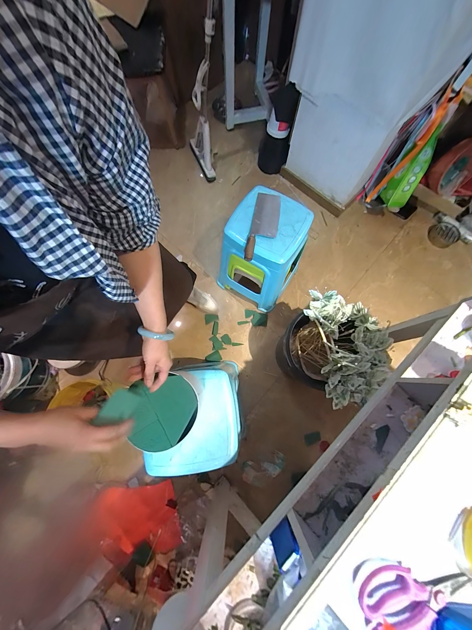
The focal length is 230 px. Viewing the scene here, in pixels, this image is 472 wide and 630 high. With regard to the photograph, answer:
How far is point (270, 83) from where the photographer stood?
5.267 ft

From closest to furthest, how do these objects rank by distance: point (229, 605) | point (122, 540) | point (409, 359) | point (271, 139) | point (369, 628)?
point (369, 628) → point (229, 605) → point (409, 359) → point (122, 540) → point (271, 139)

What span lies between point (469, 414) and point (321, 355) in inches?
22.57

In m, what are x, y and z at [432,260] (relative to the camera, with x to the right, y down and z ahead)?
(1.170, -0.322, 1.340)

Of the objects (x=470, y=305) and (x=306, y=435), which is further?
(x=306, y=435)

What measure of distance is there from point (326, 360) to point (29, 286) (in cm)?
86.8

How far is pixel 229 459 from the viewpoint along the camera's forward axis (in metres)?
0.64

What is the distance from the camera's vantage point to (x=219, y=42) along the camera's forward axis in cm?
129.2

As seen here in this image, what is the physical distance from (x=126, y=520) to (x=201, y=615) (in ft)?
2.22

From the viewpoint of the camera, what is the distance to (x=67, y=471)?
957 millimetres

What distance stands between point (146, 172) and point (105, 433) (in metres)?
0.39

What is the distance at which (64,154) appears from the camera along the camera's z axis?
0.514ft

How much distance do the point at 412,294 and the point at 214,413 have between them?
1.25 meters

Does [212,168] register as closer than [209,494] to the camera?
No

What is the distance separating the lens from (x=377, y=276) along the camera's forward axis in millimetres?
1251

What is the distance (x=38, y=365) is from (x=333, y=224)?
169.6 cm

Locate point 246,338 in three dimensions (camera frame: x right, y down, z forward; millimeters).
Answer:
(55, 123, 1158)

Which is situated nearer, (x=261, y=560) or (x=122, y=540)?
(x=261, y=560)

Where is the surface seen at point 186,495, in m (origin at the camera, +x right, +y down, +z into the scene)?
(-0.215, 0.788, 0.984)

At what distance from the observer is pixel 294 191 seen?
1368 mm

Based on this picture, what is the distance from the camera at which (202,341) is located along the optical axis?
45.27 inches

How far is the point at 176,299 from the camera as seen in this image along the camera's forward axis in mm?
746

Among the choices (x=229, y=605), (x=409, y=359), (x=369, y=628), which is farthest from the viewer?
(x=409, y=359)
